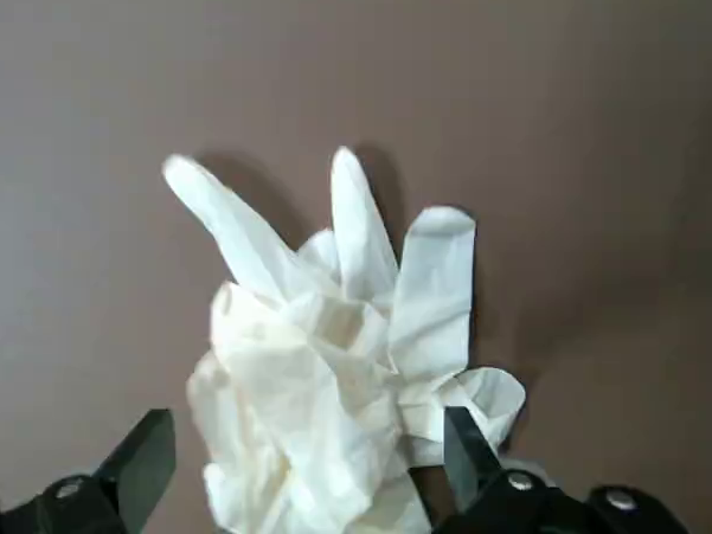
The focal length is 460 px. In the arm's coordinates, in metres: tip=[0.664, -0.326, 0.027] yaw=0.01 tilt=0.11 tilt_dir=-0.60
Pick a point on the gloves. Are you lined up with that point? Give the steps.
Gloves: pixel (325, 367)
Going straight down, the gripper lands at: (312, 412)
Gap right in the image ≈ 0.004 m
Gap up in the image ≈ 0.016 m
Image right, in the arm's axes = (cos(yaw), sin(yaw)) = (cos(0.01), sin(0.01)) = (1.000, 0.010)
Image up, in the arm's axes = (-sin(yaw), cos(yaw)) = (-0.010, 1.000)
Move = gap right · image right + gap up · image up = 0.004 · (1.000, 0.010) + 0.016 · (-0.010, 1.000) = (0.004, 0.016) m
Goal = tip + move = (0.664, -0.326) + (0.004, 0.016) = (0.668, -0.310) m
Distance to move = √(0.004² + 0.016²) = 0.016 m
Lined up (within 0.02 m)? 0.016 < 0.02, so yes
